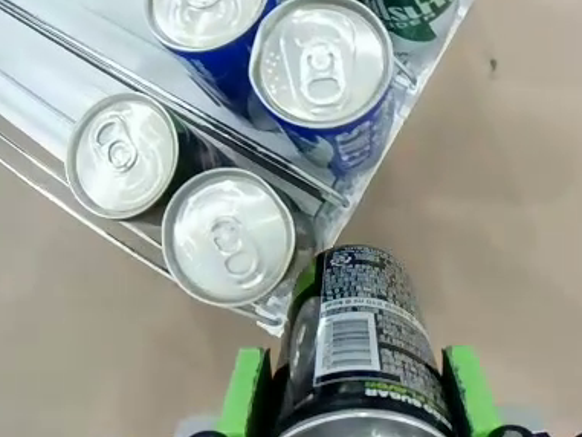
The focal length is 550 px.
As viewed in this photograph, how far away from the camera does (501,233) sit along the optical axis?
0.32 m

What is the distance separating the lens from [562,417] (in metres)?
0.30

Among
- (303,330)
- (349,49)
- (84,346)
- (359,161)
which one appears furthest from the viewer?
(84,346)

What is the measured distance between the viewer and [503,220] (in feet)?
1.04

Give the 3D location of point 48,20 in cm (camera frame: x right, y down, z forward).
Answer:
(-18.2, -14.2, 36.1)

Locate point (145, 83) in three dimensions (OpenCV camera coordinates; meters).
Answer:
(-0.096, -0.087, 0.346)

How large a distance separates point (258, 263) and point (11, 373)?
261mm

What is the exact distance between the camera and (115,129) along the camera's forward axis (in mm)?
221

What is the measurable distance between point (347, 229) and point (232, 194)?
133 mm

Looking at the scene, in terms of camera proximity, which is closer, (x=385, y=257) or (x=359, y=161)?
(x=385, y=257)

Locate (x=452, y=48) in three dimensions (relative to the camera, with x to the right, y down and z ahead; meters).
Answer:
(0.101, -0.108, 0.327)

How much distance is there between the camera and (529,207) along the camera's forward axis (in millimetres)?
315

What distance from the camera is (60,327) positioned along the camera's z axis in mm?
351

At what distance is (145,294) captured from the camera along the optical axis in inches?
13.55

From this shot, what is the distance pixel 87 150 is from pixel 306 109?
0.319 ft

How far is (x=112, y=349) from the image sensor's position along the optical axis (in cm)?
34.5

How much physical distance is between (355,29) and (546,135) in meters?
0.19

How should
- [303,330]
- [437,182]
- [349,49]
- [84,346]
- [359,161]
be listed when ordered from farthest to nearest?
[84,346]
[437,182]
[359,161]
[349,49]
[303,330]

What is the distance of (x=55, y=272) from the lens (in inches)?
13.94

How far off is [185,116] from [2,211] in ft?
0.51

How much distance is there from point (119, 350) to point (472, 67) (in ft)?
0.96

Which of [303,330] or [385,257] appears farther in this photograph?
[385,257]

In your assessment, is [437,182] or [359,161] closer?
[359,161]
